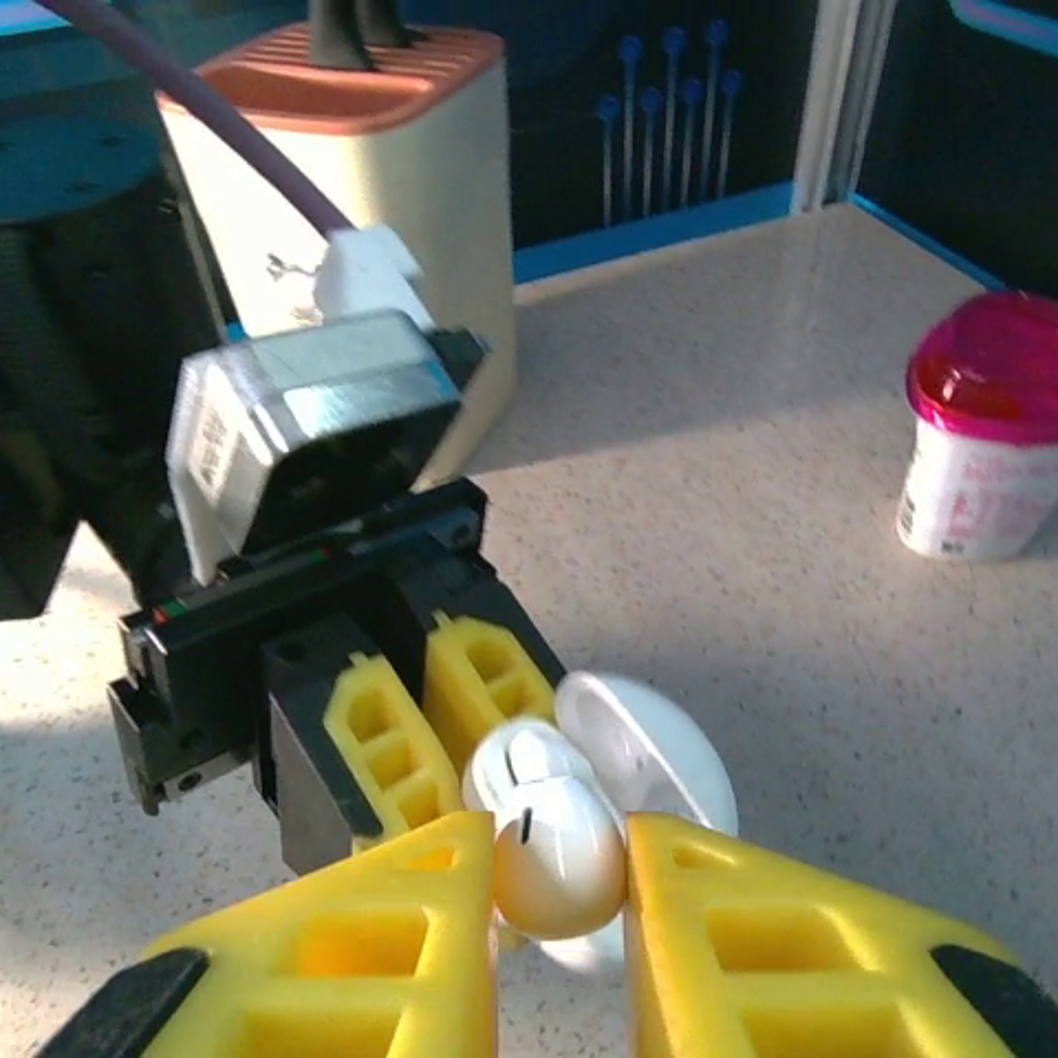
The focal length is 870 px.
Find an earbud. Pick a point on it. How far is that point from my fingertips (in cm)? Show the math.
Where the fingertips would meet: pixel (562, 858), depth ~ 9.3 cm
Earbud: pixel (558, 858), depth ~ 8.7 cm
Forward = object depth - fingertip depth = 8.7 - 9.3 = -0.6 cm
Right of the fingertips ~ 0.0 cm
Down from the fingertips ~ -0.2 cm
Total distance = sqrt(forward**2 + right**2 + down**2) = sqrt((-0.6)**2 + 0.0**2 + (-0.2)**2) = 0.6 cm
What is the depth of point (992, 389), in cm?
36.1
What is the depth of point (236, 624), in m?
0.180
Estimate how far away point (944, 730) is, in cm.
37.0
